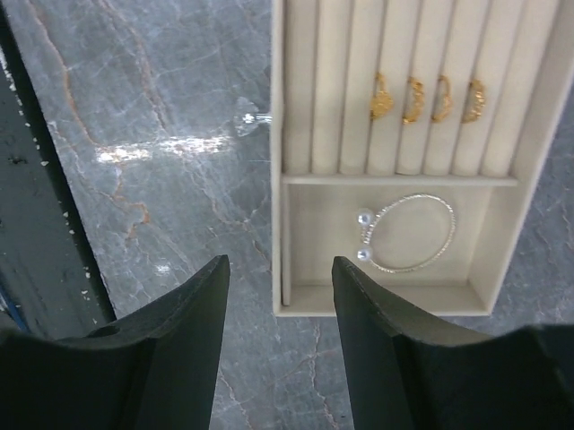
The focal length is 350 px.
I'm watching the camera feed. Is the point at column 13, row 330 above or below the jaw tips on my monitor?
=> below
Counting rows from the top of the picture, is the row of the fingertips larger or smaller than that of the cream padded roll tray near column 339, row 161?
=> larger
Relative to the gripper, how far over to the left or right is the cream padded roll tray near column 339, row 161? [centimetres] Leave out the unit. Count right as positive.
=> +3.1
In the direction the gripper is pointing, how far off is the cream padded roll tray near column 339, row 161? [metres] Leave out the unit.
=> 0.061
